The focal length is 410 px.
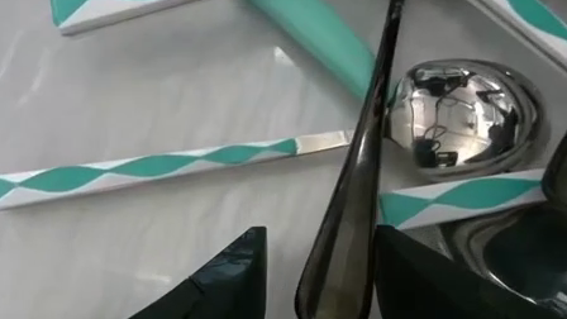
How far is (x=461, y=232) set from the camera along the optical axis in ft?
0.357

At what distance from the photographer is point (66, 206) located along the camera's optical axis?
0.130 meters

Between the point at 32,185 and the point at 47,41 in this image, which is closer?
the point at 32,185

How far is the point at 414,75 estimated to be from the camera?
0.407ft

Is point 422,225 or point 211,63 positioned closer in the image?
point 422,225

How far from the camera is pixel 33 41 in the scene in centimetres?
15.0

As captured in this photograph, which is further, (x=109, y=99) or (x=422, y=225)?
(x=109, y=99)

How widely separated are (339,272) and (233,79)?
75mm

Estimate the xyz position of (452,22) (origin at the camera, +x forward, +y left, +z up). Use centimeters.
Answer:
(13.8, -5.6, 4.5)

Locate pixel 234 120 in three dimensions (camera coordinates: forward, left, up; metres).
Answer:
(0.135, 0.016, 0.012)

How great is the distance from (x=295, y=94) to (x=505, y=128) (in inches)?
2.48

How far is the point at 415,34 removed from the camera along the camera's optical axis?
138 mm

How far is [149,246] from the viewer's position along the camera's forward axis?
12.4 centimetres

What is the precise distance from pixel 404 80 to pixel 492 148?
32 mm

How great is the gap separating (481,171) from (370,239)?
3.9 centimetres

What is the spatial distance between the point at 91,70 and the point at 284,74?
0.223ft

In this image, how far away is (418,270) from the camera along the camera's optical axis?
7.7 cm

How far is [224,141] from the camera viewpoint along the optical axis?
13.3 cm

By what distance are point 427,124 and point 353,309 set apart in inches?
2.22

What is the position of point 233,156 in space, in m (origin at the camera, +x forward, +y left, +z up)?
(0.125, 0.015, 0.001)

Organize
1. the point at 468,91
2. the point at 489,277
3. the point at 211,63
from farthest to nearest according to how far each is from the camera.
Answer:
the point at 211,63
the point at 468,91
the point at 489,277

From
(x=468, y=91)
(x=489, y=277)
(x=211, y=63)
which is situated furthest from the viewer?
(x=211, y=63)

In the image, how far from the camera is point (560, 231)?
101 millimetres
